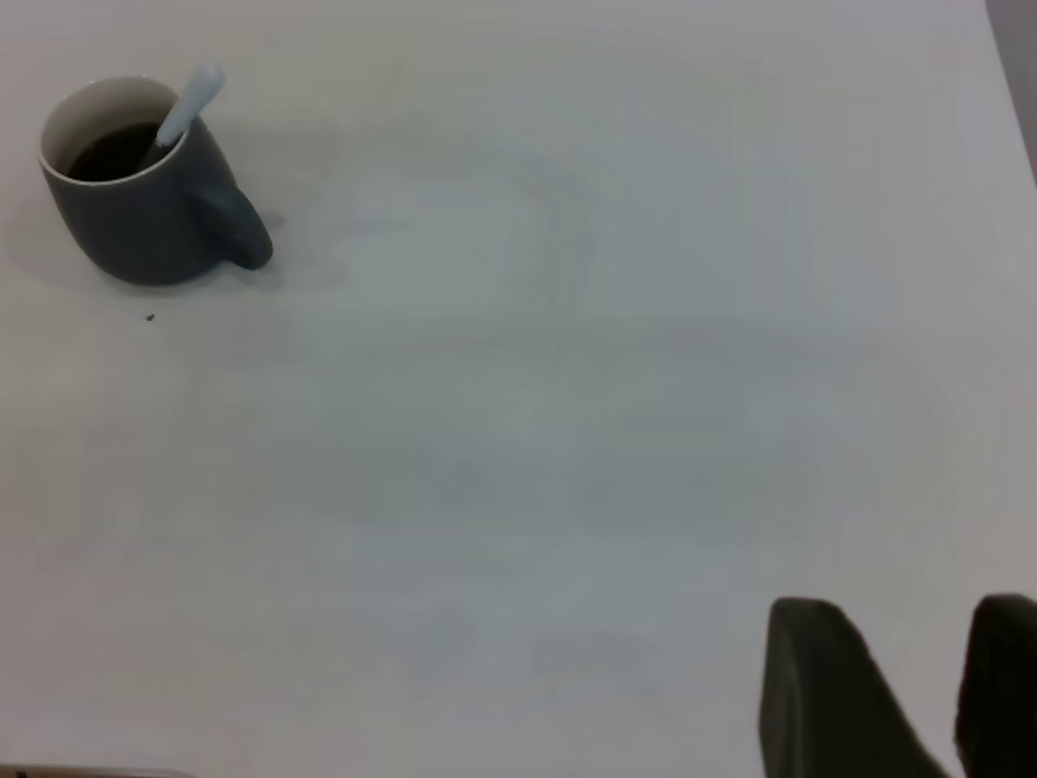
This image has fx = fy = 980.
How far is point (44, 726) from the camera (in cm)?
45.8
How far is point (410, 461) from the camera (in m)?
0.523
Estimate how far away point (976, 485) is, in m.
0.515
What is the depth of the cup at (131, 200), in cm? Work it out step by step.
Actual size ~ 9.2 cm
Opposite edges: (74, 234), (219, 149)
Size in the image = sqrt((219 - 74)**2 + (234 - 149)**2) = 168 px
Depth = focal length * actual size / size in the image = 980 * 9.2 / 168 = 53.7 cm
